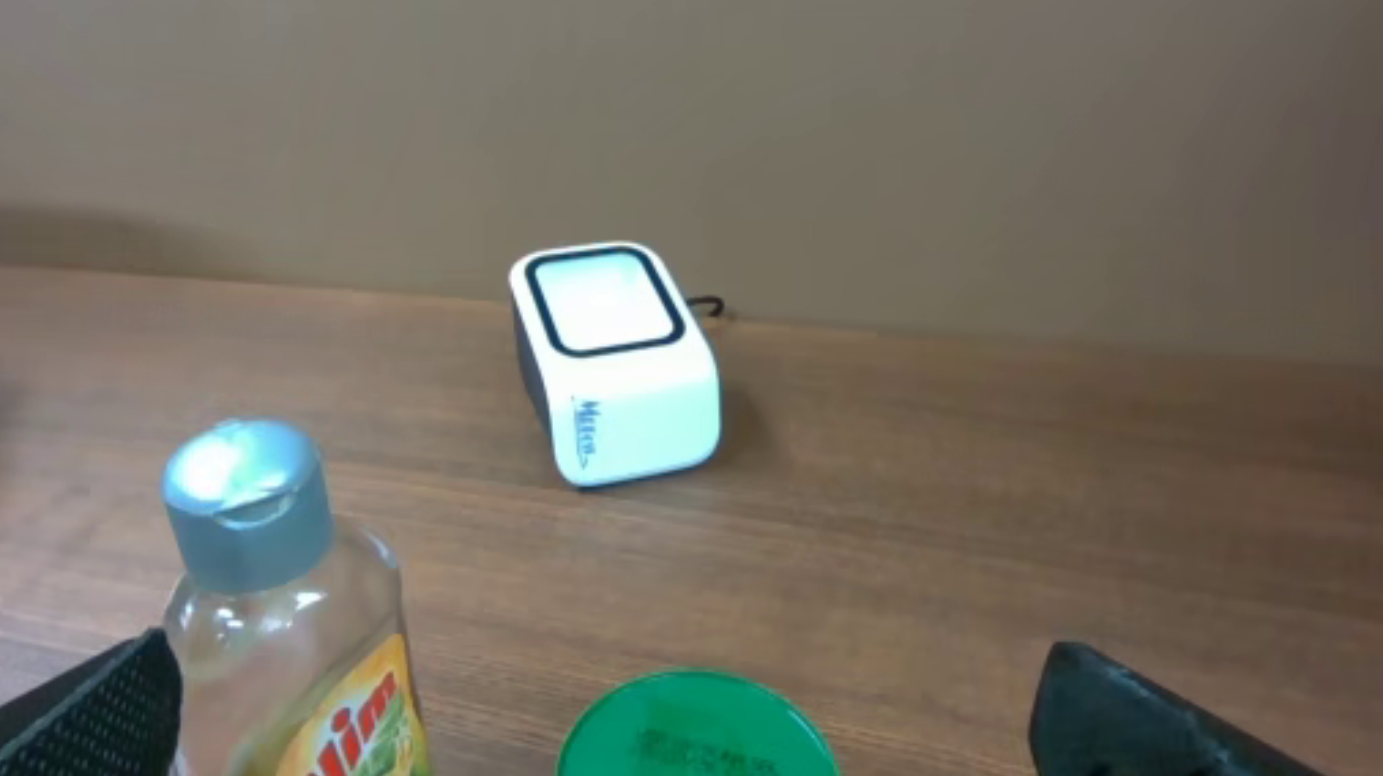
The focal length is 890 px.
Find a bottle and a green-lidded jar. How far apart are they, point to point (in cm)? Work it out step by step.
Bottle: at (302, 741), depth ≈ 19.1 cm
Green-lidded jar: at (698, 769), depth ≈ 20.4 cm
Gap in the image plane ≈ 8.8 cm
Depth gap = 20.4 − 19.1 = 1.3 cm
Straight-line distance = √(gap in the image plane² + depth gap²) = √(8.8² + 1.3²) = 8.9 cm
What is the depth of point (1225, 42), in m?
0.491
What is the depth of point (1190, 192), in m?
0.529
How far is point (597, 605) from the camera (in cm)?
37.6
